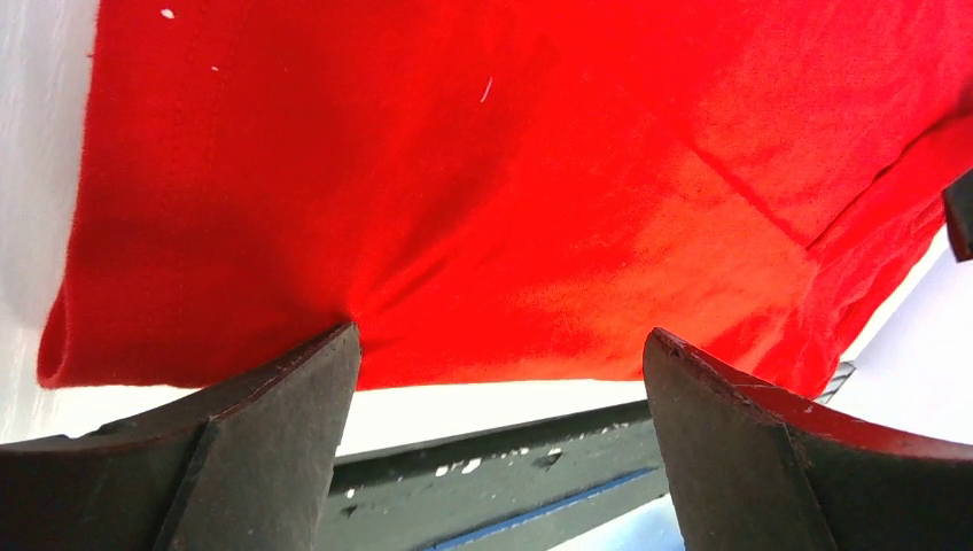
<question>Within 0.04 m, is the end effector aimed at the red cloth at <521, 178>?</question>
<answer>Yes</answer>
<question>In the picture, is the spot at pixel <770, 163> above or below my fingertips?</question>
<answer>In the picture, the spot at pixel <770, 163> is above the fingertips.</answer>
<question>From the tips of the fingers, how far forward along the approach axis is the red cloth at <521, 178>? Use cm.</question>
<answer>Close to 4.6 cm.</answer>
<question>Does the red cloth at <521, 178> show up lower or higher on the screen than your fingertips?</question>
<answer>In the camera image, the red cloth at <521, 178> appears higher than the fingertips.</answer>
